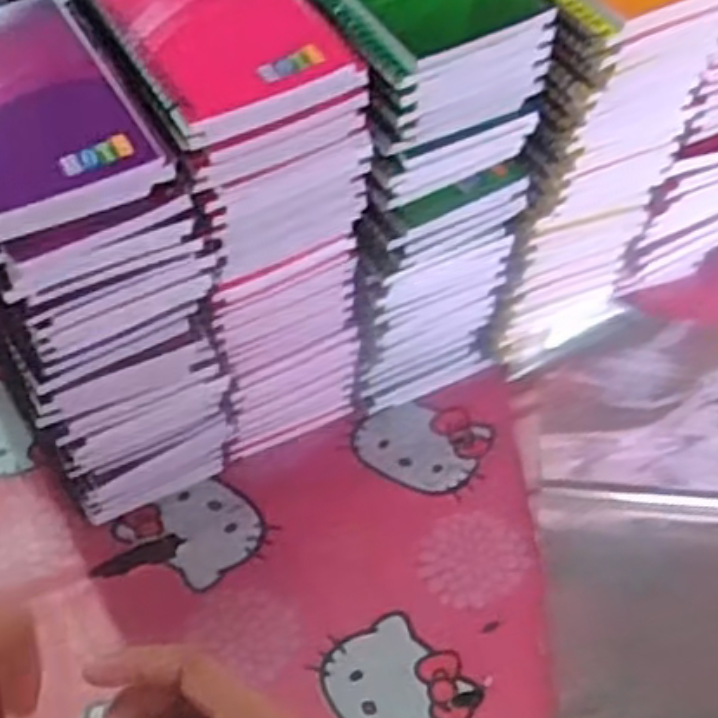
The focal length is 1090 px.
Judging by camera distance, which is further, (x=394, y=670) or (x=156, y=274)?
(x=394, y=670)

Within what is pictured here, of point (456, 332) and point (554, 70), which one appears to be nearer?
point (554, 70)

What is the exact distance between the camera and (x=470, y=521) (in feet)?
2.20

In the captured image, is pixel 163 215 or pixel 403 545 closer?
pixel 163 215

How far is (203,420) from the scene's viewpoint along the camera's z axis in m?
0.61

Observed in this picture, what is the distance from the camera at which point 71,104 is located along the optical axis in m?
0.48

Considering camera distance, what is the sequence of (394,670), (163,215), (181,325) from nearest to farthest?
(163,215) → (181,325) → (394,670)

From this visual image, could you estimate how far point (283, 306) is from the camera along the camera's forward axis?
609 millimetres

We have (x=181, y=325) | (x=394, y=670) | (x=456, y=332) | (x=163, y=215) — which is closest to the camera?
(x=163, y=215)

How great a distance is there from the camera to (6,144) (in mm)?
466

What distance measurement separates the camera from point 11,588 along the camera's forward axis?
0.64 m

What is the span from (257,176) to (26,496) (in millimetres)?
280

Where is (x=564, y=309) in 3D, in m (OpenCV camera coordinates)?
(0.133, -0.031, 0.717)

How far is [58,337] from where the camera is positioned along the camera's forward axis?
0.50 m

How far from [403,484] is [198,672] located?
0.27m

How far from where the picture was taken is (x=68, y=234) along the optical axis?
1.527 ft

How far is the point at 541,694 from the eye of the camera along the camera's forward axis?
23.45 inches

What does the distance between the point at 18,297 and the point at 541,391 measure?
379 millimetres

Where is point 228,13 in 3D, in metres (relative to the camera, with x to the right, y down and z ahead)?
(-0.061, -0.158, 0.520)

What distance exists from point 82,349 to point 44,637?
203 millimetres

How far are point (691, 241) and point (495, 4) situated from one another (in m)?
0.29

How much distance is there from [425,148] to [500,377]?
21.4 cm

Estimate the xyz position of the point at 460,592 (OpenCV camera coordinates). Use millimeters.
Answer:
(61, 139, 639)
